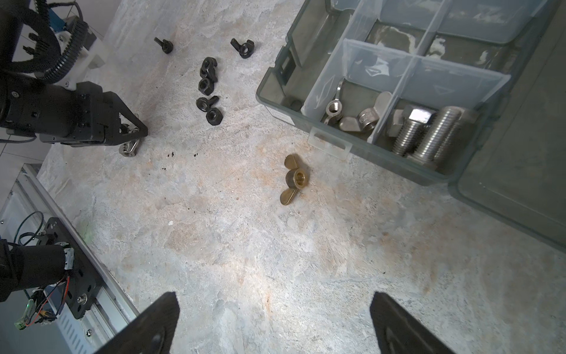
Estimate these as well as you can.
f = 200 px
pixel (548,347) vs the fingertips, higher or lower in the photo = lower
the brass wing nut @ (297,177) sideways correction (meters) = right 0.03
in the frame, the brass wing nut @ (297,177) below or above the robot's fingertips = above
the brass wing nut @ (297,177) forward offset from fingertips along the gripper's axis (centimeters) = 15
